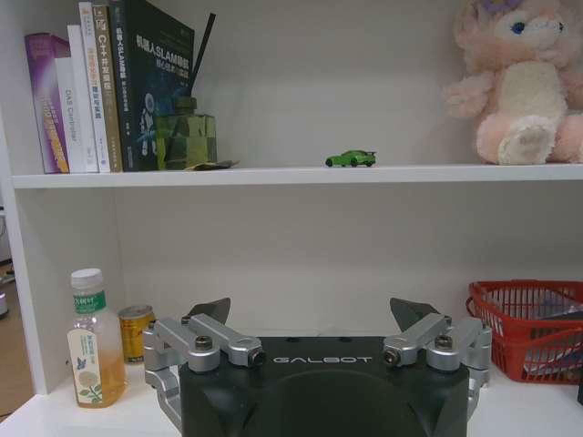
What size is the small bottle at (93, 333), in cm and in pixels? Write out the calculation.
Real size ≈ 20.8 cm
Edges: (86, 270), (102, 407)
Size in the image = √((102 - 86)² + (407 - 270)²) = 138 px
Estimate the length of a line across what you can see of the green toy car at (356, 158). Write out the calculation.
Real size ≈ 7.4 cm
Edges: (328, 158), (375, 158)
Size in the image = 375 - 328 = 47 px
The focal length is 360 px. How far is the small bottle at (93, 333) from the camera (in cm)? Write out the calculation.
Distance from the camera = focal length · real size / size in the image = 360 · 20.8 / 138 = 54.3 cm
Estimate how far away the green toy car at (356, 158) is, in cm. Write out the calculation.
Distance from the camera = focal length · real size / size in the image = 360 · 7.4 / 47 = 56.7 cm
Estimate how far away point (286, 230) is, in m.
0.729
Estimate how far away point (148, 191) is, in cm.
73.9
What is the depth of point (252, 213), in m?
0.729
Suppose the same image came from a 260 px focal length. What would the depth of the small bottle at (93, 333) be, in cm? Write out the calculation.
Distance from the camera = focal length · real size / size in the image = 260 · 20.8 / 138 = 39.2 cm
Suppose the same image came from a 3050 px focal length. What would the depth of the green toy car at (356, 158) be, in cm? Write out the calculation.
Distance from the camera = focal length · real size / size in the image = 3050 · 7.4 / 47 = 480.2 cm
